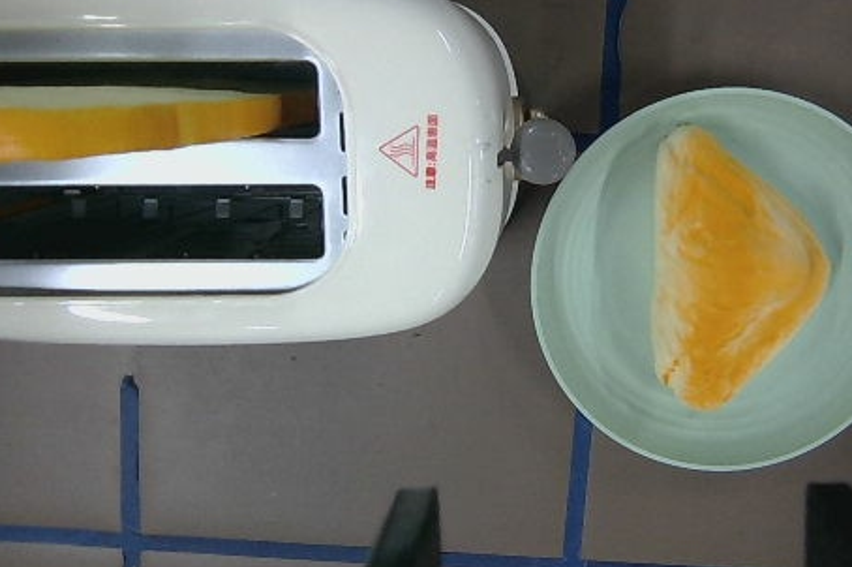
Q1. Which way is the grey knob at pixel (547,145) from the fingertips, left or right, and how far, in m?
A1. left: 0.017 meters

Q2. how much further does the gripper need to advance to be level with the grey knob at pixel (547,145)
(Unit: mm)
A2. 160 millimeters

